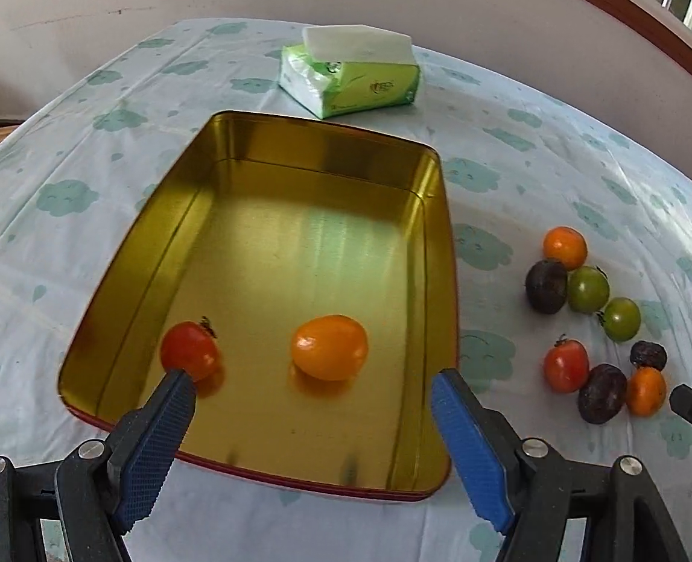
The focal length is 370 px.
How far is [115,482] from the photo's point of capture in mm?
58

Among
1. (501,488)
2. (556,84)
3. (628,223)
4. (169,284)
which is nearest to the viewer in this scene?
(501,488)

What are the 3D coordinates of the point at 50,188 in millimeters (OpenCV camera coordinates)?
(-261, -83, 246)

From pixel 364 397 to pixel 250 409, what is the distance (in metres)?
0.06

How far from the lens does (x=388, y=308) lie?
234mm

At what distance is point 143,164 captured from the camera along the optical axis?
0.911 feet

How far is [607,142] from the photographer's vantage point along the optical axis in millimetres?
502

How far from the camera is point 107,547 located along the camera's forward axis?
0.04m

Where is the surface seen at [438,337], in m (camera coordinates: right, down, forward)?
(0.051, 0.031, 0.198)

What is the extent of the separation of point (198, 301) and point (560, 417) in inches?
9.69

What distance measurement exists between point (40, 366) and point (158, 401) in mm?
158

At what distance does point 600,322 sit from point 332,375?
23.3 centimetres

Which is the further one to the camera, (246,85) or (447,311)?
(246,85)

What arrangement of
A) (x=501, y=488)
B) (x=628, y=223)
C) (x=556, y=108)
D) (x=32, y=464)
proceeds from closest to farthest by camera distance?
(x=501, y=488) → (x=32, y=464) → (x=628, y=223) → (x=556, y=108)

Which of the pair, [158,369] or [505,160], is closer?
[158,369]

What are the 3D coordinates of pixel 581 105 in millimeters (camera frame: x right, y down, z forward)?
(608, -433, 724)

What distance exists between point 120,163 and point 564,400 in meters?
0.40

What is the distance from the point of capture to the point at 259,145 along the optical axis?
0.910 feet

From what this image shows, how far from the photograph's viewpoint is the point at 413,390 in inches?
8.04

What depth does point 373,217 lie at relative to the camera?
278 mm

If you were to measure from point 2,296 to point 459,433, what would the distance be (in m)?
0.29

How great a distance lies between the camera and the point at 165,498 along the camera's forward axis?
0.14 metres

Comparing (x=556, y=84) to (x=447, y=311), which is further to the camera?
(x=556, y=84)
